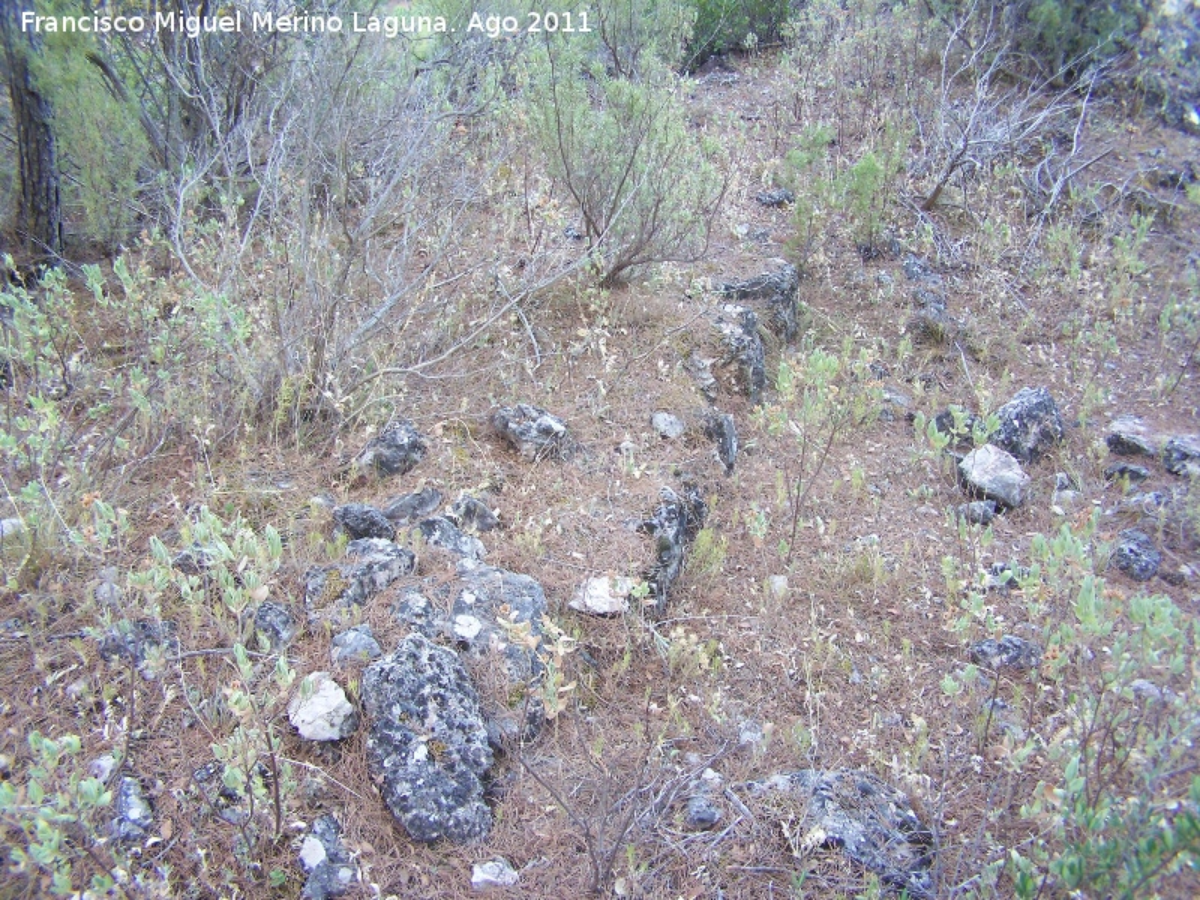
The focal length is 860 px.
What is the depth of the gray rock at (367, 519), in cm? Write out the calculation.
Endpoints: (334, 523), (392, 523)
True span ≈ 22.0 cm
Span in pixels = 392 - 334 = 58 px
Depth = focal length × true span / span in pixels = 860 × 22.0 / 58 = 326.2 cm
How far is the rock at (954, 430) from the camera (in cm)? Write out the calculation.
Endpoints: (956, 406), (956, 450)
True span ≈ 25.5 cm
Span in pixels = 450 - 406 = 44 px
Depth = focal length × true span / span in pixels = 860 × 25.5 / 44 = 498.4 cm
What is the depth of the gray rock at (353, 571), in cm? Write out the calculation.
Endpoints: (305, 610), (403, 546)
True span ≈ 41.5 cm
Span in pixels = √((403 - 305)² + (610 - 546)²) = 117 px
Depth = focal length × true span / span in pixels = 860 × 41.5 / 117 = 305.0 cm
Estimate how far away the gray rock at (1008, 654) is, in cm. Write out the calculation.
Endpoints: (969, 652), (1039, 652)
True span ≈ 27.2 cm
Span in pixels = 1039 - 969 = 70 px
Depth = focal length × true span / span in pixels = 860 × 27.2 / 70 = 334.2 cm
